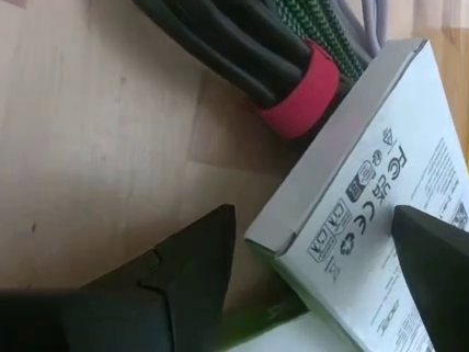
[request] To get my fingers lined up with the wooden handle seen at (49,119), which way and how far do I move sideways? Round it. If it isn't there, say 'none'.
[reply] none
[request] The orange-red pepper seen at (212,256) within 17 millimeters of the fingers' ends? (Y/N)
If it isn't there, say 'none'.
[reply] none
[request] Can you see a red strap? (Y/N)
[reply] Y
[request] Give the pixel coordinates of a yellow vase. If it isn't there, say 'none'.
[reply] none
